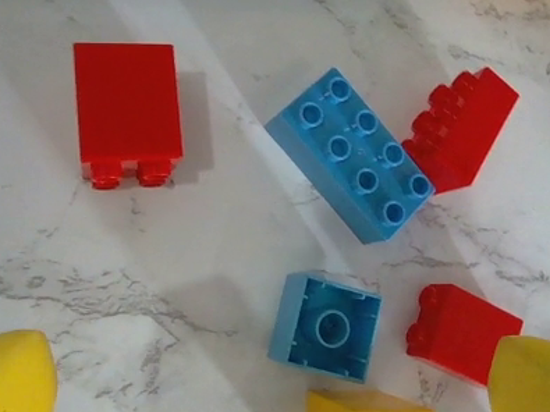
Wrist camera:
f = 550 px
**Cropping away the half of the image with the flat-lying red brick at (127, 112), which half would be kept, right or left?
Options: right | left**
right

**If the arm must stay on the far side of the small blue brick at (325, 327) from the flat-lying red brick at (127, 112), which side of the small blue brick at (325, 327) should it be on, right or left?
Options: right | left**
right

